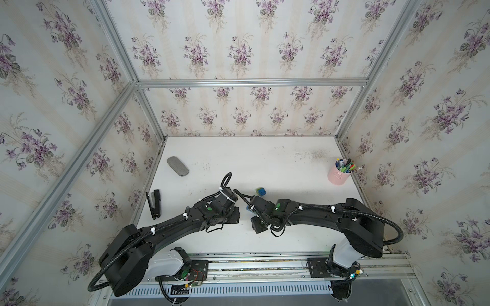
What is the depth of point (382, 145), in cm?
91.3
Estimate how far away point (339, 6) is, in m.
0.760
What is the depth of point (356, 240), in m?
0.445
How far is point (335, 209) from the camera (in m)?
0.489
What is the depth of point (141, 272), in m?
0.431
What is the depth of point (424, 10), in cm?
69.9
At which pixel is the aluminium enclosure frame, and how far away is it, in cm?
(46, 209), 50.4 cm
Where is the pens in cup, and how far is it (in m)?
(342, 165), 0.963 m
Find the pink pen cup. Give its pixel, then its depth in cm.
(336, 176), 94.5 cm
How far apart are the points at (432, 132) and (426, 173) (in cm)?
15.3
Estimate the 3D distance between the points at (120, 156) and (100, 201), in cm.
21.7
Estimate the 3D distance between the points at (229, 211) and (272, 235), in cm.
19.9
